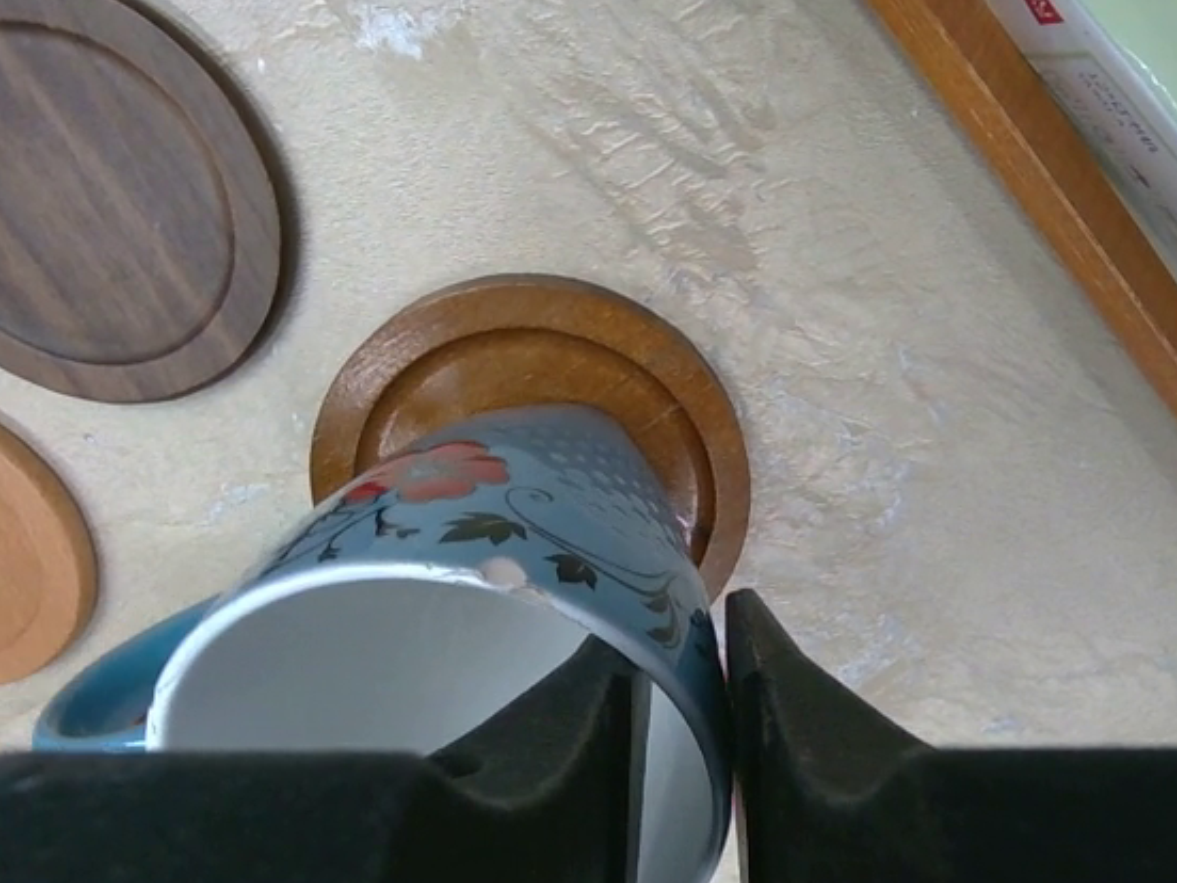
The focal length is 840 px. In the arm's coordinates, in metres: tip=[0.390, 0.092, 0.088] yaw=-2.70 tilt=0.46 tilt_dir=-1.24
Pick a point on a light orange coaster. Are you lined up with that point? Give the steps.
Light orange coaster: at (47, 562)
Going straight down, the gripper lands at: (688, 603)
Gap right in the image: about -0.165 m
Gap up in the image: about -0.024 m, ignoring height (the point only appears above the landing spot because of the viewpoint)
Image right, in the arm's axes = (cos(yaw), sin(yaw)) = (cos(-2.70), sin(-2.70)) = (-0.904, -0.427)
Image up, in the arm's axes = (-sin(yaw), cos(yaw)) = (0.427, -0.904)
Move = gap right * image right + gap up * image up = -0.165 * (-0.904, -0.427) + (-0.024) * (0.427, -0.904) = (0.139, 0.092) m
Target = tip + move = (0.390, 0.092) + (0.139, 0.092) = (0.529, 0.184) m
Length of the move = sqrt(0.139^2 + 0.092^2) = 0.167 m
Lined up (within 0.02 m)? 0.167 >= 0.02, so no
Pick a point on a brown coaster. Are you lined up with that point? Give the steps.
Brown coaster: at (502, 342)
Going straight down, the gripper lands at: (688, 603)
Gap right in the image: about -0.039 m
Gap up in the image: about 0.032 m
Image right, in the arm's axes = (cos(yaw), sin(yaw)) = (cos(-2.70), sin(-2.70)) = (-0.904, -0.427)
Image up, in the arm's axes = (-sin(yaw), cos(yaw)) = (0.427, -0.904)
Move = gap right * image right + gap up * image up = -0.039 * (-0.904, -0.427) + 0.032 * (0.427, -0.904) = (0.049, -0.012) m
Target = tip + move = (0.390, 0.092) + (0.049, -0.012) = (0.439, 0.080) m
Length of the move = sqrt(0.049^2 + (-0.012)^2) = 0.050 m
Lined up (within 0.02 m)? 0.050 >= 0.02, so no
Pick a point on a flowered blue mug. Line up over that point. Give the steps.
Flowered blue mug: at (517, 536)
Going straight down, the gripper lands at: (688, 603)
Gap right in the image: about -0.023 m
Gap up in the image: about 0.028 m
Image right, in the arm's axes = (cos(yaw), sin(yaw)) = (cos(-2.70), sin(-2.70)) = (-0.904, -0.427)
Image up, in the arm's axes = (-sin(yaw), cos(yaw)) = (0.427, -0.904)
Move = gap right * image right + gap up * image up = -0.023 * (-0.904, -0.427) + 0.028 * (0.427, -0.904) = (0.033, -0.015) m
Target = tip + move = (0.390, 0.092) + (0.033, -0.015) = (0.423, 0.077) m
Length of the move = sqrt(0.033^2 + (-0.015)^2) = 0.036 m
Lined up before moving (within 0.02 m)? 0.036 >= 0.02, so no
